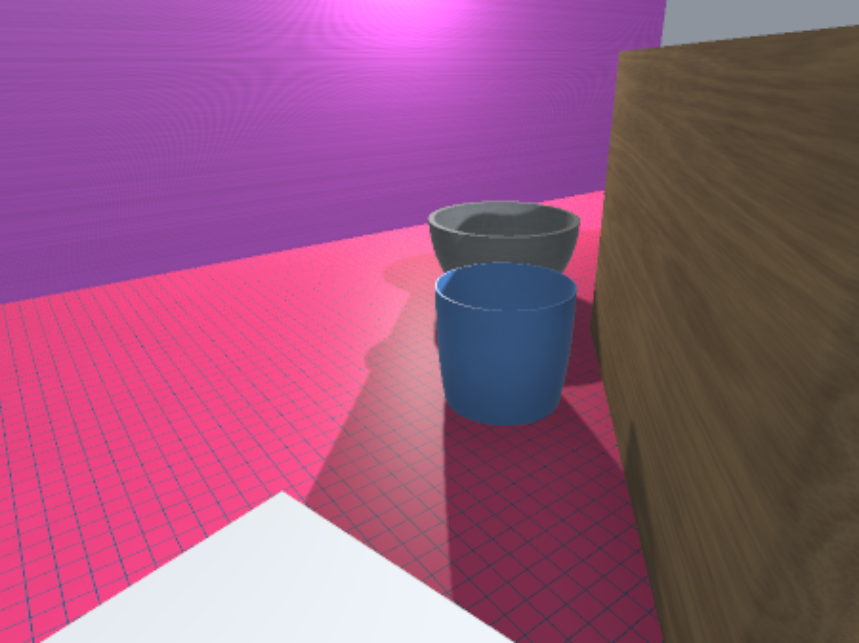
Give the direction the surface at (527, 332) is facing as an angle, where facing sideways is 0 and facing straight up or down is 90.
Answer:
1°
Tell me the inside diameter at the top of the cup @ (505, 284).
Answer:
0.077 m
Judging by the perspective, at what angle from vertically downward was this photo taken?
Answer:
67°
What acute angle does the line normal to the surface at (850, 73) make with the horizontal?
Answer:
0°
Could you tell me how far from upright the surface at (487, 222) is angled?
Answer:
11°
